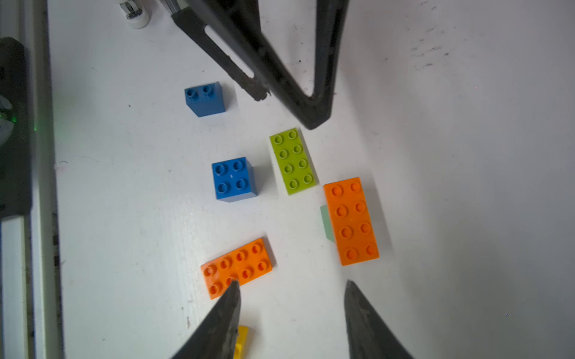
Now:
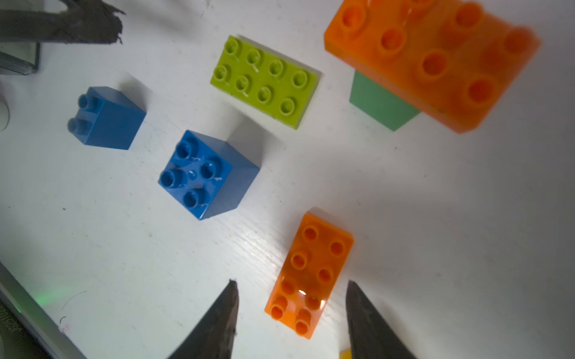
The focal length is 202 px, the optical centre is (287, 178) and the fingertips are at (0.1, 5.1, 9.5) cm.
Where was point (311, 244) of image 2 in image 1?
[251, 254]
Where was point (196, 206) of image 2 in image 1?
[221, 193]
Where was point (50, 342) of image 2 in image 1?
[38, 167]
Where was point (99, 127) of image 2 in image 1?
[200, 102]
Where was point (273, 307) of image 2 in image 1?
[207, 268]
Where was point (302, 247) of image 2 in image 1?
[246, 251]
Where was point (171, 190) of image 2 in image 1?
[217, 176]
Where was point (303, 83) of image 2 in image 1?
[307, 182]
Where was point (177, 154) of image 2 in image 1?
[232, 164]
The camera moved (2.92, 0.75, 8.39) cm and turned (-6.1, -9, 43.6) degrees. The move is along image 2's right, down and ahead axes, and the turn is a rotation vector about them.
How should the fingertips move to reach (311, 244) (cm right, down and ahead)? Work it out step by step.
In image 1: (251, 254)
Lens distortion: small, but non-square pixels can throw off triangulation
Depth: about 11.7 cm
Right of the camera: about 1.4 cm
Down from the camera: about 3.6 cm
From the fingertips = (right, down, depth) - fingertips = (1.4, 3.6, 11.7) - (0.1, 5.1, 9.5) = (1.3, -1.5, 2.2) cm
Would the fingertips close on that exact spot? no
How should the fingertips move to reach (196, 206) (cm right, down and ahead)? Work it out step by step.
In image 1: (221, 193)
Lens distortion: small
Without the rotation = (221, 193) rotated by (6.1, 9, -43.6) degrees = (272, 202)
Shift in x = 272 - 196 = 76 px
Pixels from centre = 272 - 287 = -15 px
Depth = (focal length * move right - pixels from centre * move ahead) / shift = (202 * 2.92 - (-15) * 8.39) / 76 = (589.84 - (-125.85)) / 76 = 715.69 / 76 = 9.4 cm
Right of the camera = (x - centre x) * depth / focal length = (196 - 287) * 9.4 / 202 = -4.2 cm
Down from the camera = (y - centre y) * depth / focal length = (206 - 178) * 9.4 / 202 = 1.3 cm
From the fingertips = (right, down, depth) - fingertips = (-4.2, 1.3, 9.4) - (0.1, 5.1, 9.5) = (-4.3, -3.8, -0.1) cm
Would the fingertips close on that exact spot? no
